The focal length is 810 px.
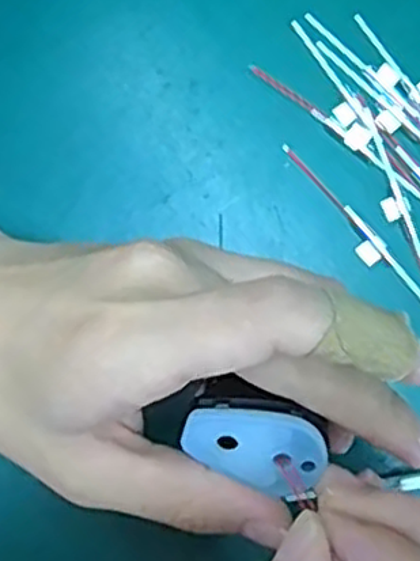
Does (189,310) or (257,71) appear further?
(257,71)

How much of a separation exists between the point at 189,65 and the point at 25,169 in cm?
7.7

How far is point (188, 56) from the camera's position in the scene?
12.54 inches

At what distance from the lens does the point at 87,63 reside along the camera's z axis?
12.64 inches

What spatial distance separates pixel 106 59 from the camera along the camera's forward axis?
0.320 meters

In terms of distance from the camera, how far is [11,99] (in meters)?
0.321

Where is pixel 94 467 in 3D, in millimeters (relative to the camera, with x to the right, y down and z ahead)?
(-28, 46, 211)

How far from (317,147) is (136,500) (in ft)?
0.512

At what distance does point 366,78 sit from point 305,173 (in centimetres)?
4.5

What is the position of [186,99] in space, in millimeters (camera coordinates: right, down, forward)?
(-9, -72, 317)

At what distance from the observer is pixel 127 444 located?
0.214 meters

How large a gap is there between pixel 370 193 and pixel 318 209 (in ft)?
0.068

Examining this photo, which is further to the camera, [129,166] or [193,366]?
[129,166]

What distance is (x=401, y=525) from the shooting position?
0.186 m

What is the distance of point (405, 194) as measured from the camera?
0.304 meters

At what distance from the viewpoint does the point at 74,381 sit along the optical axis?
0.192 metres

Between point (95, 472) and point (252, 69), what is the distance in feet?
0.568

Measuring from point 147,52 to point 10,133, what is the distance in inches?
2.49

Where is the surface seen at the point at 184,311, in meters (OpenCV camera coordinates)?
(-0.006, 0.007, 0.184)

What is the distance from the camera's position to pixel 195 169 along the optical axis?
0.316 m
